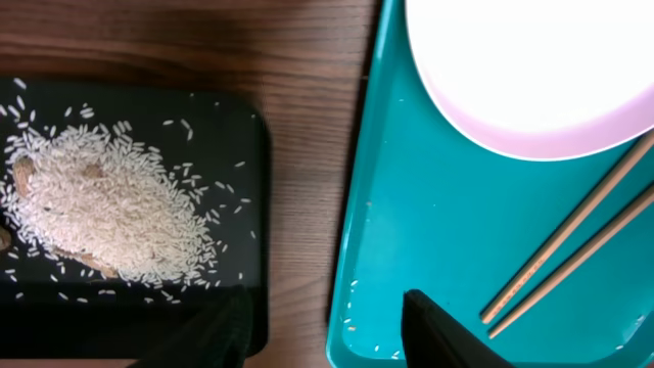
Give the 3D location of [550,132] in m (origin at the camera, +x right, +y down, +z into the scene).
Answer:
(0.137, -0.033, 0.204)

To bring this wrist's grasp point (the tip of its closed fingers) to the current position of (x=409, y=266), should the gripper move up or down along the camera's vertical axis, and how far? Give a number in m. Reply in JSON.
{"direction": "down", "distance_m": 0.028}

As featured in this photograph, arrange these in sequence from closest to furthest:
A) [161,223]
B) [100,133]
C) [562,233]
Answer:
[100,133] < [161,223] < [562,233]

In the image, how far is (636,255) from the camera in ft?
0.862

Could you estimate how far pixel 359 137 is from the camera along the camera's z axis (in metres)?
0.203

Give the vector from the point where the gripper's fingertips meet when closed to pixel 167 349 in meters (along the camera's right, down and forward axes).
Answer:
(-0.028, -0.004, -0.036)

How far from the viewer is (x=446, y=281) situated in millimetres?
263

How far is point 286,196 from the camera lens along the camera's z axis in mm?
224

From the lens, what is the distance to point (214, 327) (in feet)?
0.222

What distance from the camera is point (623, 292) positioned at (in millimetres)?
281

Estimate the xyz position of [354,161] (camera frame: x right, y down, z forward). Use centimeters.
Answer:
(1.6, -1.6, 21.5)

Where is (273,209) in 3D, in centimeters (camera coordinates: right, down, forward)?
(-3.8, 1.6, 22.8)

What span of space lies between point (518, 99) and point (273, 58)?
146 millimetres

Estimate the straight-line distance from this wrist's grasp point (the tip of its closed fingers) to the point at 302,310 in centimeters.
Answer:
19.1

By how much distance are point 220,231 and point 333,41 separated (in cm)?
14.3

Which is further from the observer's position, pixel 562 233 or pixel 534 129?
pixel 562 233

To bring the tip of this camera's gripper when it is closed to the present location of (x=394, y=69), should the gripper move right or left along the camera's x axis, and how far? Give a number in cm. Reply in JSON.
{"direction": "right", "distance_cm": 3.8}

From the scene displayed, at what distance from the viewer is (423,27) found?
17.3 centimetres

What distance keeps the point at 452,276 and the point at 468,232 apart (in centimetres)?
4.2

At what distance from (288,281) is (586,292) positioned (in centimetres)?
25.1

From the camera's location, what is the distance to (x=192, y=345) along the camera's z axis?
6.0 centimetres

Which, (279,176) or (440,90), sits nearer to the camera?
(440,90)

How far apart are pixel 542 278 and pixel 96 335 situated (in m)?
0.344

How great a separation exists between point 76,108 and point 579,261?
1.192ft

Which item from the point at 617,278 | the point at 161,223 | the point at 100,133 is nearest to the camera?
the point at 100,133

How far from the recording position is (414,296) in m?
0.087
